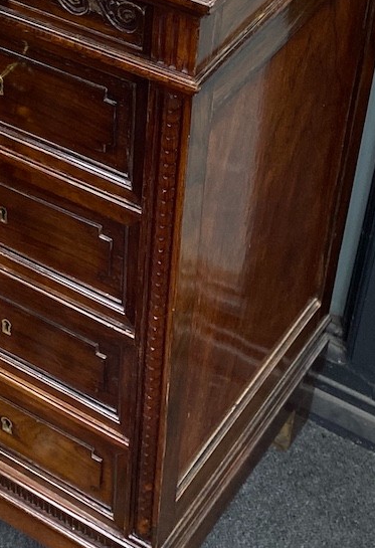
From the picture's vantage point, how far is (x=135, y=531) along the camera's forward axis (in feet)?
3.72

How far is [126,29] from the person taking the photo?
763 millimetres

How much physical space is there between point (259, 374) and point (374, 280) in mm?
230

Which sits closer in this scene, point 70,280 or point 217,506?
point 70,280

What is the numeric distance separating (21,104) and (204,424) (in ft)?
1.37

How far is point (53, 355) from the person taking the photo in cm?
105

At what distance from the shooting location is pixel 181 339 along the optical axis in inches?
37.9

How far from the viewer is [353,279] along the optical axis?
142 centimetres

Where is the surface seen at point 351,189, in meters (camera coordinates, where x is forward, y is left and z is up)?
(1.29, -0.19, 0.10)

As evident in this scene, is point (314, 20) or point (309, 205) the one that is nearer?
point (314, 20)

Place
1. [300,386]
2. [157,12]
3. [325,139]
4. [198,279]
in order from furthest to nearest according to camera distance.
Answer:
[300,386] > [325,139] > [198,279] > [157,12]

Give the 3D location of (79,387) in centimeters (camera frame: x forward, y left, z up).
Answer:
(106, 10, -11)

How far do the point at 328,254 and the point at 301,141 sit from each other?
0.28 metres

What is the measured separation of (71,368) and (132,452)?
10 cm

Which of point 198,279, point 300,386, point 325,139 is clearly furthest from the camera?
point 300,386

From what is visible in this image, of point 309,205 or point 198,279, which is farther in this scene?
point 309,205

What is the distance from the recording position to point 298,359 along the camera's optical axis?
1343 mm

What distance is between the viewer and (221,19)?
2.49ft

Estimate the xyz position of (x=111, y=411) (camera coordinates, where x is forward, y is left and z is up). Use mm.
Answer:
(1051, 73, -130)

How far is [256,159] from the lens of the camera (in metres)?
0.97

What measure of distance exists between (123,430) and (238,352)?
6.4 inches

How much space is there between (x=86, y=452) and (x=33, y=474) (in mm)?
95

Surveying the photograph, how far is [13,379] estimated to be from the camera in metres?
1.09
